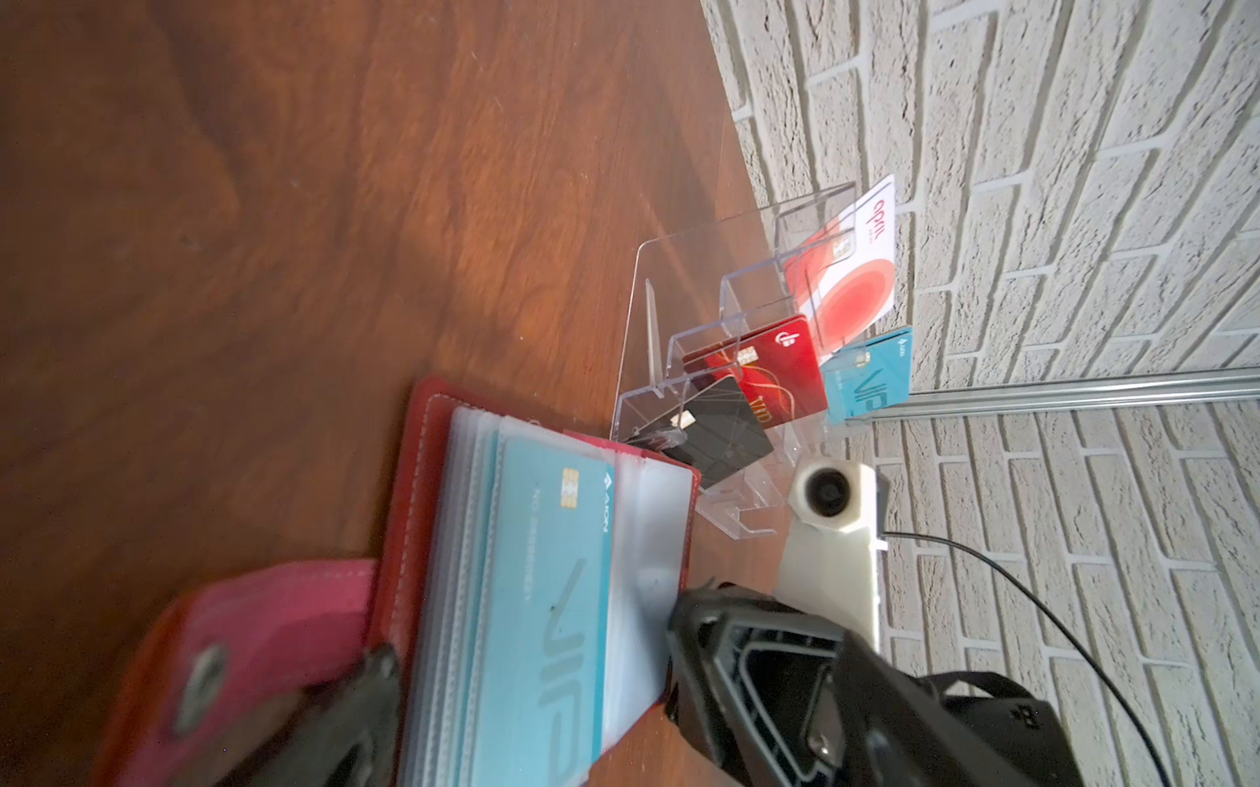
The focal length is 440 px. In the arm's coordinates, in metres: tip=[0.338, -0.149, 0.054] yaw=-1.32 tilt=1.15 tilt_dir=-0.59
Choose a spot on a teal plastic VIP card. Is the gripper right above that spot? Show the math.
Teal plastic VIP card: at (546, 598)
Going straight down, the gripper lands at: (520, 646)
Gap right in the image ≈ 0.008 m
Gap up in the image ≈ 0.009 m
Image right, in the arm's axes = (cos(yaw), sin(yaw)) = (cos(-1.32), sin(-1.32)) = (0.248, -0.969)
Image up, in the arm's axes = (-sin(yaw), cos(yaw)) = (0.969, 0.248)
Move = gap right * image right + gap up * image up = 0.008 * (0.248, -0.969) + 0.009 * (0.969, 0.248) = (0.011, -0.006) m
Target = tip + move = (0.338, -0.149) + (0.011, -0.006) = (0.349, -0.155) m
Distance to move = sqrt(0.011^2 + (-0.006)^2) = 0.013 m
Lined up (within 0.02 m)? 0.013 < 0.02, so yes
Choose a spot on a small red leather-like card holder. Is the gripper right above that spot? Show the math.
Small red leather-like card holder: at (415, 477)
Going straight down, the gripper lands at: (520, 646)
Gap right in the image ≈ -0.022 m
Gap up in the image ≈ 0.038 m
Image right, in the arm's axes = (cos(yaw), sin(yaw)) = (cos(-1.32), sin(-1.32)) = (0.248, -0.969)
Image up, in the arm's axes = (-sin(yaw), cos(yaw)) = (0.969, 0.248)
Move = gap right * image right + gap up * image up = -0.022 * (0.248, -0.969) + 0.038 * (0.969, 0.248) = (0.031, 0.031) m
Target = tip + move = (0.338, -0.149) + (0.031, 0.031) = (0.369, -0.118) m
Distance to move = sqrt(0.031^2 + 0.031^2) = 0.044 m
Lined up (within 0.02 m)? 0.044 >= 0.02, so no
